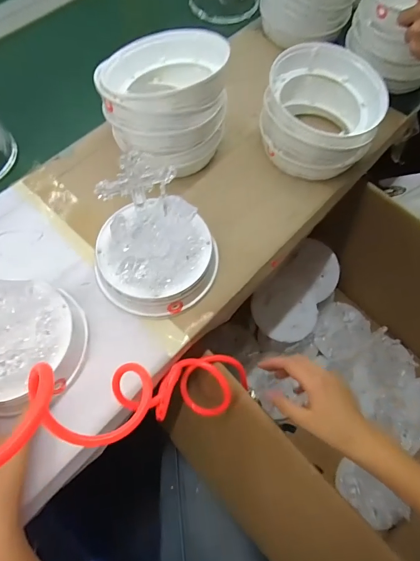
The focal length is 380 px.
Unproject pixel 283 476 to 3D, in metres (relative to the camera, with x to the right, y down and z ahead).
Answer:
(0.088, 0.232, 0.442)

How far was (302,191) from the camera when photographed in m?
0.526

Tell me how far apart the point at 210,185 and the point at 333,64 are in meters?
0.235

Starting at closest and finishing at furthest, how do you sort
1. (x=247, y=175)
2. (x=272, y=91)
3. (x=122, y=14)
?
(x=272, y=91) < (x=247, y=175) < (x=122, y=14)

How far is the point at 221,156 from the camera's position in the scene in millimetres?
563

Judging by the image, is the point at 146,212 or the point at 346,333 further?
the point at 346,333

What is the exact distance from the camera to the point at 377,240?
717mm

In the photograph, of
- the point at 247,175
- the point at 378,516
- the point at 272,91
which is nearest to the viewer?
the point at 272,91

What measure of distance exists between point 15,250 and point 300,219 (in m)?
0.377

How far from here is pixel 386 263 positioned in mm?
750

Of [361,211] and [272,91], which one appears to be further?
[361,211]

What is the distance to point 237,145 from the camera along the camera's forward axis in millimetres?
568

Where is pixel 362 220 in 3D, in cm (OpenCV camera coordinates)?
(27.6, -10.8, 68.4)

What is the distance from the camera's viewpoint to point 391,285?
2.571ft

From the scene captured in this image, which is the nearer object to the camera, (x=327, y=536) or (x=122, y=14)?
(x=327, y=536)

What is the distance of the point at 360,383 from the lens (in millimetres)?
755

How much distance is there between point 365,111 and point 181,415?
1.649 feet

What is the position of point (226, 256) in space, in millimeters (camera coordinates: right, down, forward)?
(22, -32, 495)

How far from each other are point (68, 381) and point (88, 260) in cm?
15.1

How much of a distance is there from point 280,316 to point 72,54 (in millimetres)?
732

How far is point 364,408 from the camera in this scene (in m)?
0.749

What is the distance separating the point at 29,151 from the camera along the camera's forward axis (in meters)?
0.917

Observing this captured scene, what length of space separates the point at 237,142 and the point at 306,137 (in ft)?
0.420
